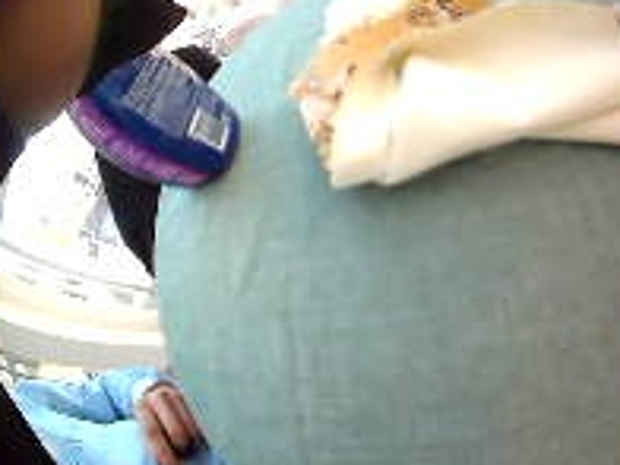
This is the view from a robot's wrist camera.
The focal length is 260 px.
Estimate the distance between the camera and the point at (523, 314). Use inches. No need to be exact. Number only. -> 4
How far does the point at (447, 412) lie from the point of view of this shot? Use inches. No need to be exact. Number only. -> 4
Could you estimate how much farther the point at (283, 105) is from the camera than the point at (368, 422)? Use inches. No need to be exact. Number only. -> 5
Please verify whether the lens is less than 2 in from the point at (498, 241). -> No
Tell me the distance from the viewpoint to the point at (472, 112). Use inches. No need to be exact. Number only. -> 5
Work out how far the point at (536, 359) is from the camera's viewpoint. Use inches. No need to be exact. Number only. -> 4
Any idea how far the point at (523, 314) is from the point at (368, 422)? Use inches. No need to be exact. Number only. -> 4
